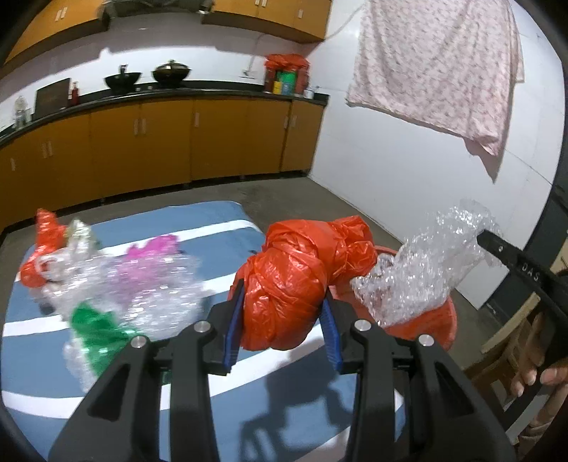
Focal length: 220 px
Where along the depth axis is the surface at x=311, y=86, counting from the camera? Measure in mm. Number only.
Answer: 1784
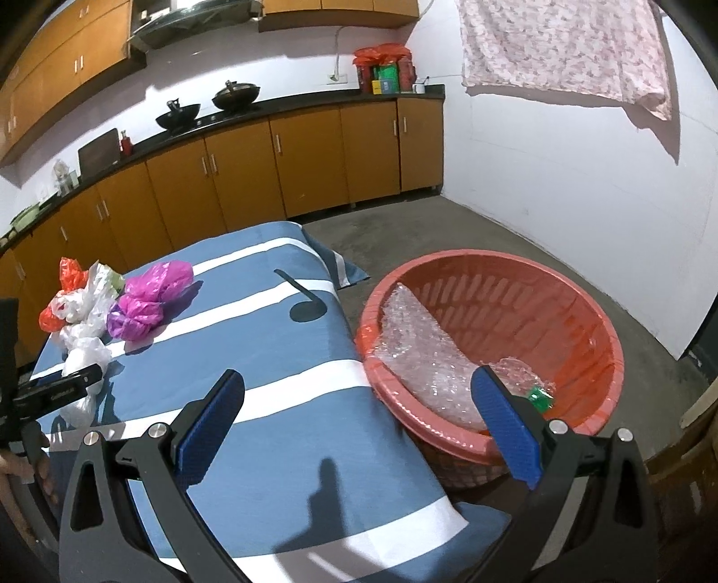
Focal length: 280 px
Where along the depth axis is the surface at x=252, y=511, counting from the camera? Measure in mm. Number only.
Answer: 120
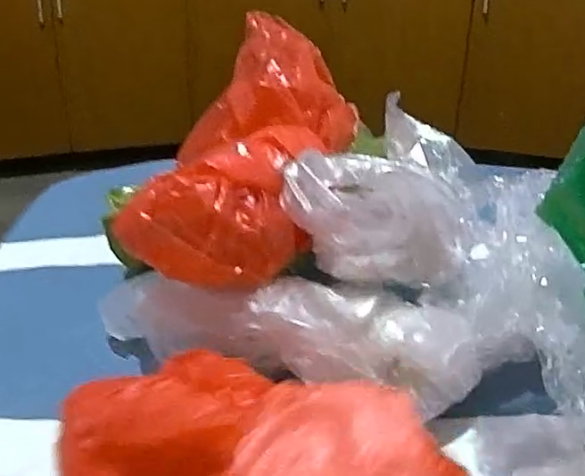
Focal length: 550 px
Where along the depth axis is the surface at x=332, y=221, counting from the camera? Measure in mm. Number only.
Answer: 161
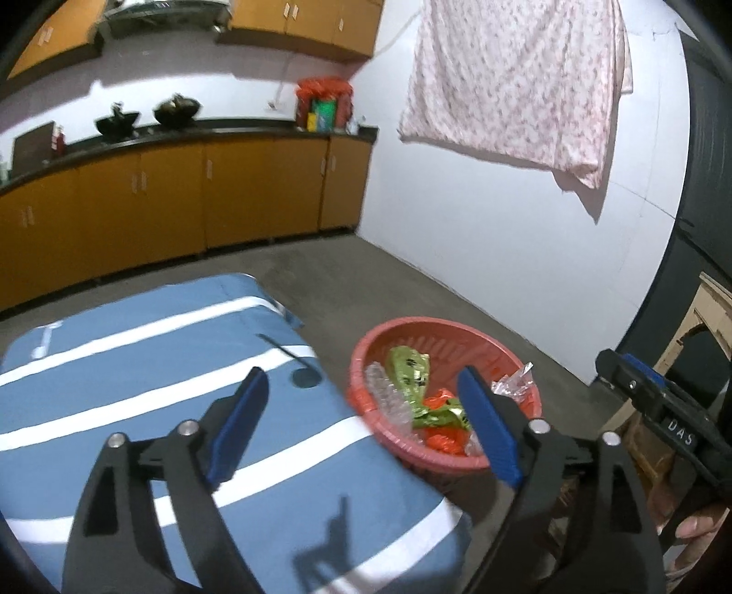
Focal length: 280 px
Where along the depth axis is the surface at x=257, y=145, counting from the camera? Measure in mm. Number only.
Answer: 1314
